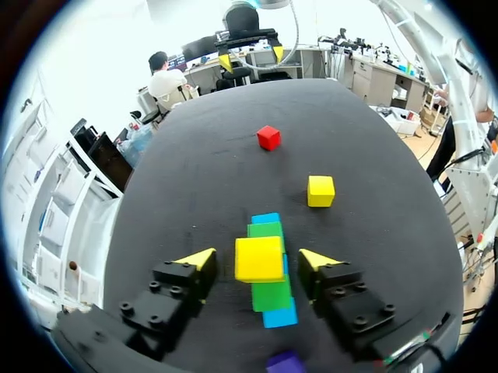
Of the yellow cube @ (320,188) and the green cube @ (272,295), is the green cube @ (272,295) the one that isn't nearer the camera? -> no
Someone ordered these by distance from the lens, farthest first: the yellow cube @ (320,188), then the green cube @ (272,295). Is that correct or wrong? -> correct
